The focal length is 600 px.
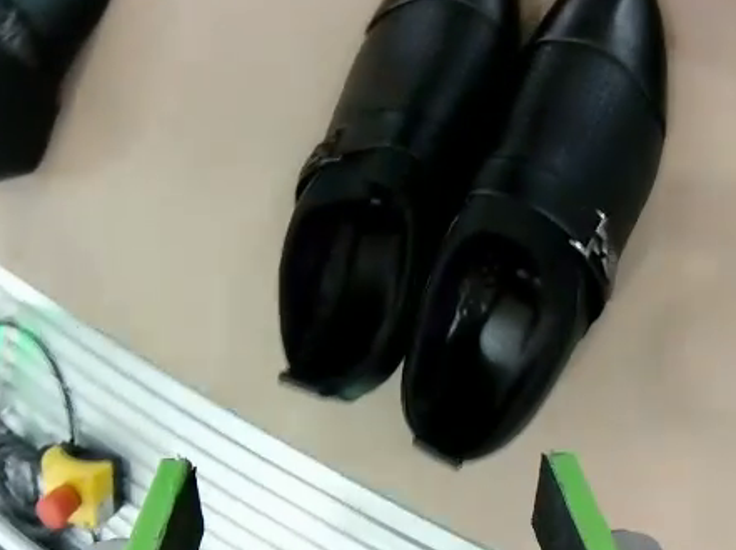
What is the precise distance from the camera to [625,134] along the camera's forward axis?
261 millimetres

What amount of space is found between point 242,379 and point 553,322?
0.226 m

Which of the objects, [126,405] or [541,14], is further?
[126,405]

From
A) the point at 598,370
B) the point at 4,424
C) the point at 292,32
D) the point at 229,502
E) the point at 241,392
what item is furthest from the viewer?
the point at 4,424

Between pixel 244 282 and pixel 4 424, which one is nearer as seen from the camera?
pixel 244 282

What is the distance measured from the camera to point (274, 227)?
1.238 ft

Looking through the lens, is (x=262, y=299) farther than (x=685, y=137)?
Yes

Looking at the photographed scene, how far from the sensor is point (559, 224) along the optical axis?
237mm

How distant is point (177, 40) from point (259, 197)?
0.432 ft

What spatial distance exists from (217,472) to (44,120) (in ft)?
1.236

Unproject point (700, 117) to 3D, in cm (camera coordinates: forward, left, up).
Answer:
(28.9, -18.1, 8.8)

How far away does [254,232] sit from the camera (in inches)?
15.05

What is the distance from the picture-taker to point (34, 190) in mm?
446

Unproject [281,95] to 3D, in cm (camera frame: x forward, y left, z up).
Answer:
(36.8, 5.4, 11.3)

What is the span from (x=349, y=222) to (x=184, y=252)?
165mm

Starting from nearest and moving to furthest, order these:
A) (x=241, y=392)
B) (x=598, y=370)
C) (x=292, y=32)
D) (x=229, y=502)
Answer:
(x=598, y=370) → (x=292, y=32) → (x=241, y=392) → (x=229, y=502)

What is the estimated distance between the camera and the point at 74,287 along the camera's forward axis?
43.8cm

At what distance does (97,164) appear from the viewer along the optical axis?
421mm

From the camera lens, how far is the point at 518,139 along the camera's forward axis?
25.6cm

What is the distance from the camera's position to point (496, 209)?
0.779 feet

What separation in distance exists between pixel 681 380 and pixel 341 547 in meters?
0.373

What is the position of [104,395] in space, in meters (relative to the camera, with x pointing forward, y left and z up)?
(0.618, 0.292, -0.132)

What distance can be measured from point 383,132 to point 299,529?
17.10 inches
